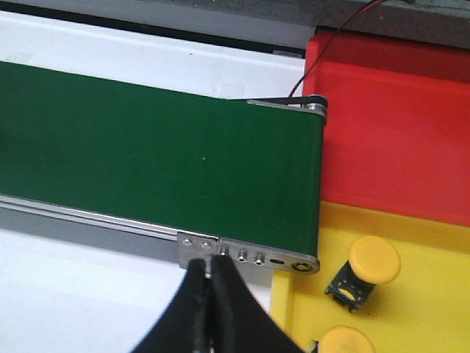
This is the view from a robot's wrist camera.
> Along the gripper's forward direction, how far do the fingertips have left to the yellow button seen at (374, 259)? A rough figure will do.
Still 17 centimetres.
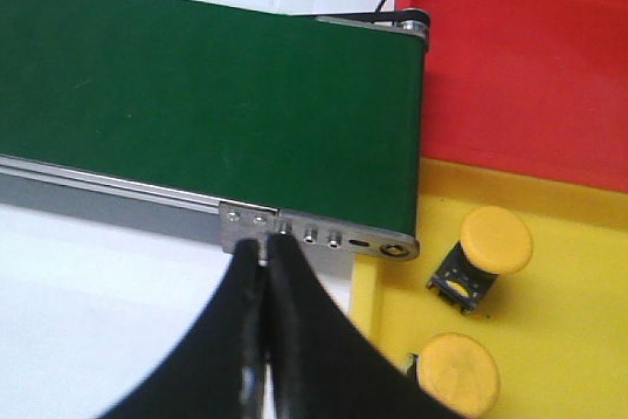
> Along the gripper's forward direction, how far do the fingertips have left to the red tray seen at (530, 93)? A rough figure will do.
Still 34 centimetres.
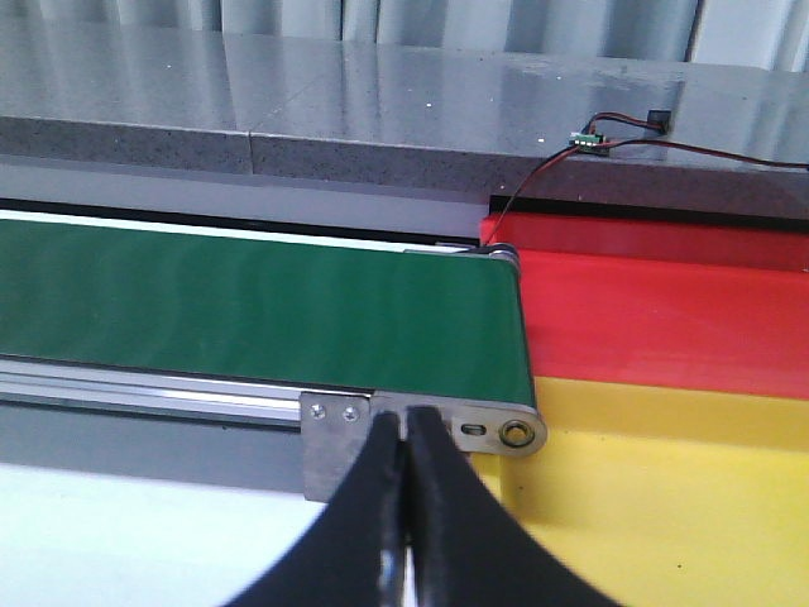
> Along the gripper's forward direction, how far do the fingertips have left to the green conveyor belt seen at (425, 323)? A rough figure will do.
Still 22 centimetres.
